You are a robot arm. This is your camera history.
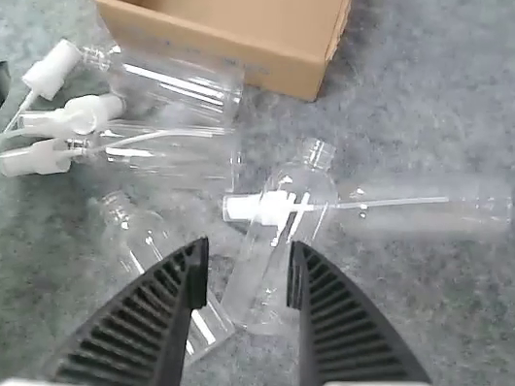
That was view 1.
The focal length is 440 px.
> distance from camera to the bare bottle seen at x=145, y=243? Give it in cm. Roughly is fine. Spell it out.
Twenty-nine centimetres.
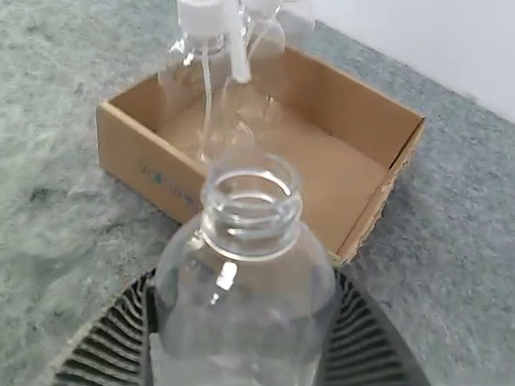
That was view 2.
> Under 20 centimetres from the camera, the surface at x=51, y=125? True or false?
False.
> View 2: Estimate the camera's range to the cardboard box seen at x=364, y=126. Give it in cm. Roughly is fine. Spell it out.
Thirty-two centimetres.
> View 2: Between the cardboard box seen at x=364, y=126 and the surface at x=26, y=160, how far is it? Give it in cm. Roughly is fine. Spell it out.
Twenty-two centimetres.
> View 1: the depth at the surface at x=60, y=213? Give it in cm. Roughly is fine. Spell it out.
Thirty centimetres.
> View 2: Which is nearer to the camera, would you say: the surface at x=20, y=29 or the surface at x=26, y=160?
The surface at x=26, y=160.
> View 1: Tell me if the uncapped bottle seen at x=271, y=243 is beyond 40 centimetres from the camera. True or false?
False.
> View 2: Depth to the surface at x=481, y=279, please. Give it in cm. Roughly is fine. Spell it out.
Twenty-eight centimetres.
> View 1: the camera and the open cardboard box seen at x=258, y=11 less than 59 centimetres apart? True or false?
True.
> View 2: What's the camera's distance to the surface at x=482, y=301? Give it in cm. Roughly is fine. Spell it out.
Twenty-seven centimetres.
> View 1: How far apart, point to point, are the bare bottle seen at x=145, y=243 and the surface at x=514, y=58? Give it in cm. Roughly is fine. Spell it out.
Twenty-nine centimetres.
